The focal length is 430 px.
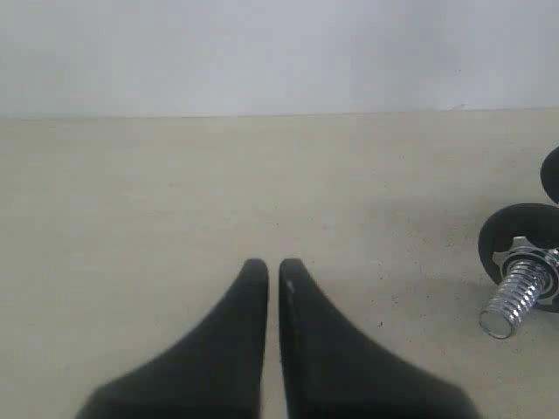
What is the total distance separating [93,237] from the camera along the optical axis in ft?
1.420

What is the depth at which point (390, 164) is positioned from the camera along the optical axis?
551 mm

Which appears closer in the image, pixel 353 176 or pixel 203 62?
pixel 353 176

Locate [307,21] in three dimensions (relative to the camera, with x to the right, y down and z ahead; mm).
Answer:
(42, -235, 601)

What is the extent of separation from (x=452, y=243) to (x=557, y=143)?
0.301 m

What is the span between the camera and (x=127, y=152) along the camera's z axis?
1.921 ft

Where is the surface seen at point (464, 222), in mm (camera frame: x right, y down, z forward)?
(193, 33, 448)

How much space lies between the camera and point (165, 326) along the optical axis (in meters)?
0.340

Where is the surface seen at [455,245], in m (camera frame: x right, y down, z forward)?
(0.171, 0.054, 0.418)

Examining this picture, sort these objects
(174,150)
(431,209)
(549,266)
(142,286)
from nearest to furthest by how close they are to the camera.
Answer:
(549,266) < (142,286) < (431,209) < (174,150)

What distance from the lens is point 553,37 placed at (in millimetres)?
629

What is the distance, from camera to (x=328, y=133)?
24.86 inches

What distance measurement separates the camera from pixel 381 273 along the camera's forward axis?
1.265 ft

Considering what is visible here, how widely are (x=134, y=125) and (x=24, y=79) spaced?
16.3cm

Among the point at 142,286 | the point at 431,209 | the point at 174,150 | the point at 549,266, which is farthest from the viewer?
the point at 174,150

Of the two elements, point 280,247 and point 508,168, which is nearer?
point 280,247

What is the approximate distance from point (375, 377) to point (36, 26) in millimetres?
672

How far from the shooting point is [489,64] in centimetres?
65.0

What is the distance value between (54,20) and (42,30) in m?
0.025

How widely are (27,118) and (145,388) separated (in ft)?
2.363

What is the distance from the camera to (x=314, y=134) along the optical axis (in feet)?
2.055

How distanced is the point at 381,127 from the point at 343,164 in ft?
0.439

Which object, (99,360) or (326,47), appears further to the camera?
(326,47)
